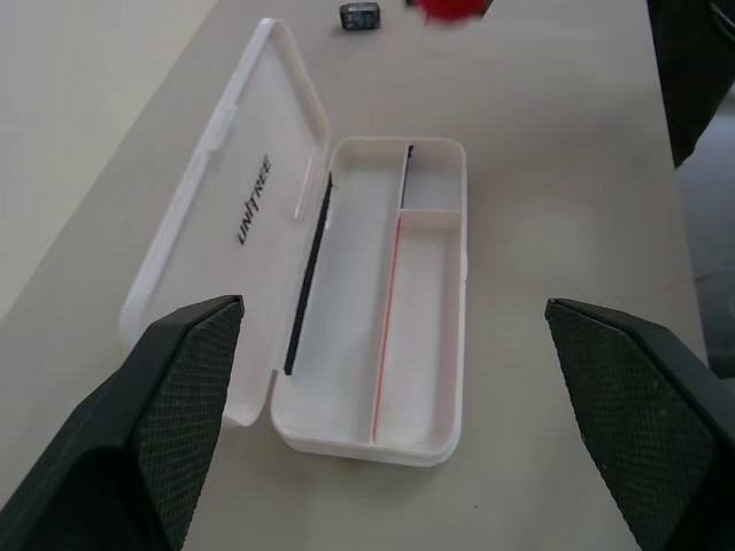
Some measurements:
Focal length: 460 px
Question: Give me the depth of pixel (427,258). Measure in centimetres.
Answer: 23 centimetres

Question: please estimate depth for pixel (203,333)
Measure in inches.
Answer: 3 inches

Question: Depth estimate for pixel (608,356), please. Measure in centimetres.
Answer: 8 centimetres

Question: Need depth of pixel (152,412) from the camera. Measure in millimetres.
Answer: 60 millimetres

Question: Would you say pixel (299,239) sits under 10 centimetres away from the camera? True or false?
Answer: false

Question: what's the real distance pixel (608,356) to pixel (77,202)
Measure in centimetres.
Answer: 31 centimetres

